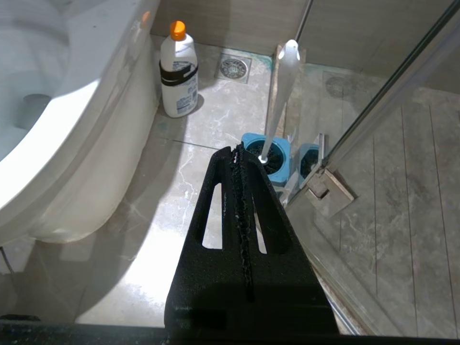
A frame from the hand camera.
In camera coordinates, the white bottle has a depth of 629mm.
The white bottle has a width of 83mm.
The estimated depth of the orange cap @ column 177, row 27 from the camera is 607mm.
